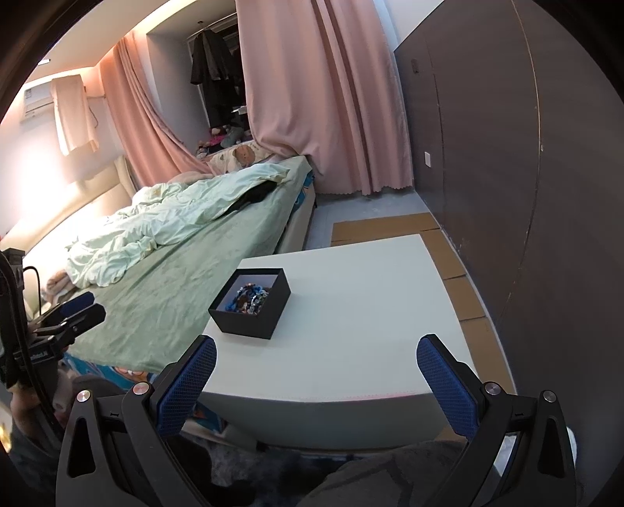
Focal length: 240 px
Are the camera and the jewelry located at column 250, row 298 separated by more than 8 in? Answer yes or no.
Yes

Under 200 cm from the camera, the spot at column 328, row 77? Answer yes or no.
Yes

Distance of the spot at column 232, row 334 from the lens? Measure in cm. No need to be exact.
Approximately 40 cm

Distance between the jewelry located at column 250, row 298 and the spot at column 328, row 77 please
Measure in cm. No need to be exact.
Approximately 167 cm

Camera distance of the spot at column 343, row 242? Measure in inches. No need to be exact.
Approximately 56 in

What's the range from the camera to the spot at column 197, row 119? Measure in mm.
Approximately 2105 mm

